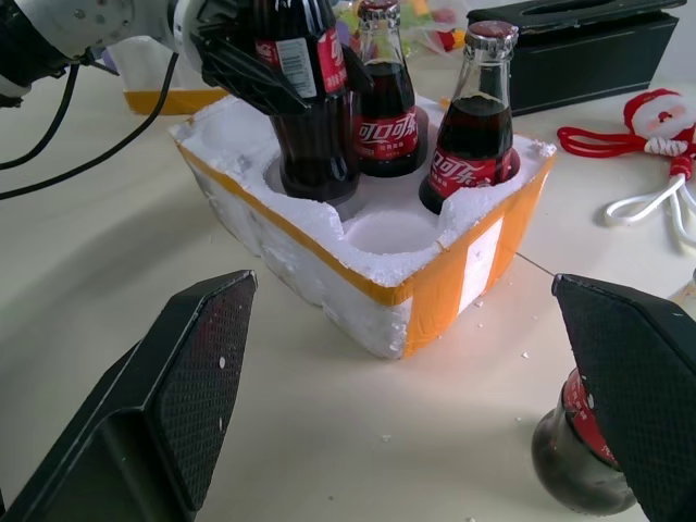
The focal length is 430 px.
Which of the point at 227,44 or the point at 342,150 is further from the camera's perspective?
the point at 342,150

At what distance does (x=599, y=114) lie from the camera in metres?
0.498

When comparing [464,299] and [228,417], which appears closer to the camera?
[228,417]

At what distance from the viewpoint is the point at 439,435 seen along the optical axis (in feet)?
0.865

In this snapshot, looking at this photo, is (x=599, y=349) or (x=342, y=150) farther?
(x=342, y=150)

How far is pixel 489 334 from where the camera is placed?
0.309 metres

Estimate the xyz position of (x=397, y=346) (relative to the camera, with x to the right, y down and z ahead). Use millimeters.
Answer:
(35, 56, 281)

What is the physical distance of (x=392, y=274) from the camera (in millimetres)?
224

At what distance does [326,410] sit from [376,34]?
9.79 inches

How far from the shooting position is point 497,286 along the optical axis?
338mm

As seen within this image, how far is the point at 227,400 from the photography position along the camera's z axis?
0.081 metres

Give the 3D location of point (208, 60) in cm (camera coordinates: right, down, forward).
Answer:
(-7.9, -11.7, 24.8)

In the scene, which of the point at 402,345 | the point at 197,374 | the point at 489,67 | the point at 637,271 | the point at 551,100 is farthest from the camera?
the point at 551,100

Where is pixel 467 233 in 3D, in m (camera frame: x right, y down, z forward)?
(0.069, -0.015, 0.240)

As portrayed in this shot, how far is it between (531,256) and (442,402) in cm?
15.4

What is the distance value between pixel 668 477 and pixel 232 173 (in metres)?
0.284

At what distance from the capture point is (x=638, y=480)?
70mm

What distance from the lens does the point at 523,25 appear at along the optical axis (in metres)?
0.443

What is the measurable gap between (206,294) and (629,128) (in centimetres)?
54.6

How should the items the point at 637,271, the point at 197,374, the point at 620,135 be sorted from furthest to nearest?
the point at 620,135
the point at 637,271
the point at 197,374

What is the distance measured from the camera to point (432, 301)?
260 mm

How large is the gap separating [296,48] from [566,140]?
0.342m

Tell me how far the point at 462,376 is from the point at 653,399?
231mm
